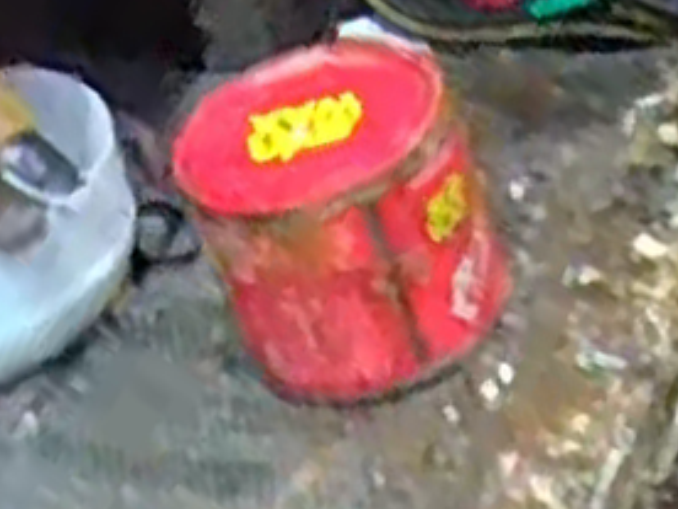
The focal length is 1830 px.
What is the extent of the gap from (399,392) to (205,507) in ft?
0.265

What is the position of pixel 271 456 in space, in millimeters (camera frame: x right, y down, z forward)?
(-24, 73, 667)

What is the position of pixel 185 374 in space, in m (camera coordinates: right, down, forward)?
(-0.059, 0.047, 0.717)

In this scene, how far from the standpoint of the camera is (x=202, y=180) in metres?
0.657

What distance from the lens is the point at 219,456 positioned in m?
0.674

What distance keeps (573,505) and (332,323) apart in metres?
0.109

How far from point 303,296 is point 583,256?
125 mm

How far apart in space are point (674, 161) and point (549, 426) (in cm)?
13.7

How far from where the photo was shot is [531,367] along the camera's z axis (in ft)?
2.179

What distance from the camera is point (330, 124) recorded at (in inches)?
26.09

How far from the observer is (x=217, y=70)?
855mm

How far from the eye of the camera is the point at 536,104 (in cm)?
81.7

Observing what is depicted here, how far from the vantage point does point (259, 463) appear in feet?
2.178

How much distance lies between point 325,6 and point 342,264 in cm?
32.4

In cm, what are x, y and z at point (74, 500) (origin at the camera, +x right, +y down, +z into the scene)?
(-9.4, 8.8, 66.8)

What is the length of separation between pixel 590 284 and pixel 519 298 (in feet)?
0.094

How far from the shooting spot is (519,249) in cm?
72.9

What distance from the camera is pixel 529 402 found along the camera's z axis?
64.8 cm
